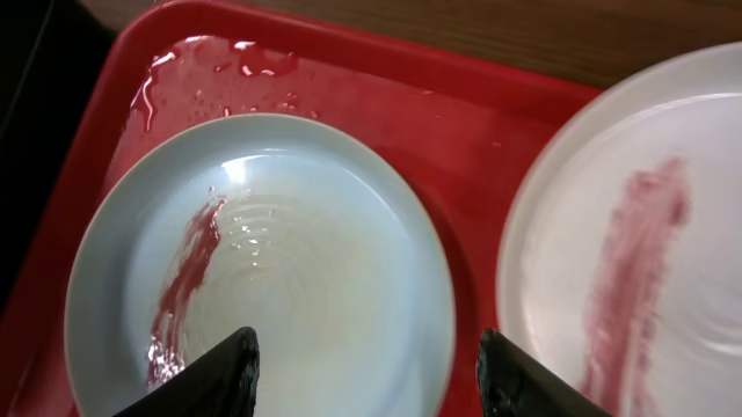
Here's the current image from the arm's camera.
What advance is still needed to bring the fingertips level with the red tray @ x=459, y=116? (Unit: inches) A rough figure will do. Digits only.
5
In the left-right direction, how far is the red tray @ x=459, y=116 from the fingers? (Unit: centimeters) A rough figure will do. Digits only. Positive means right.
+4
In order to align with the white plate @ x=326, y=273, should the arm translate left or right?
left
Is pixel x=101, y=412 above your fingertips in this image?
no
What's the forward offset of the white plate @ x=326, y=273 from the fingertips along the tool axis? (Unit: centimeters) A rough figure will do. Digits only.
8
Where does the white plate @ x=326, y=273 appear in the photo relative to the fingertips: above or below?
above
